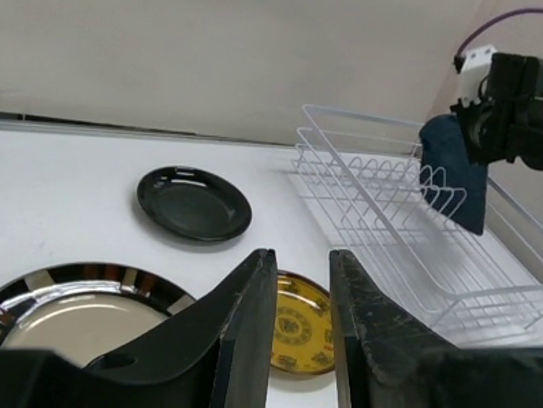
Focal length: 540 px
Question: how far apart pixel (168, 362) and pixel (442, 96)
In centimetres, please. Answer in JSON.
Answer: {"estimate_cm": 112.6}

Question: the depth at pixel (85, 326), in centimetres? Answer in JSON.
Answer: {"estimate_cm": 50.6}

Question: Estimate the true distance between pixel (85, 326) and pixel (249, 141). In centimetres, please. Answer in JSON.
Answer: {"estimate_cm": 53.0}

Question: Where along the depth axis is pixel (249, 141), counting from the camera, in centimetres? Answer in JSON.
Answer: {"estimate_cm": 96.8}

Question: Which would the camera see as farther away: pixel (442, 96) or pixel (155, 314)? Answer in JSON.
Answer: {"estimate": "pixel (442, 96)"}

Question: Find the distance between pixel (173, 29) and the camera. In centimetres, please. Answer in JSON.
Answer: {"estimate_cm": 78.0}

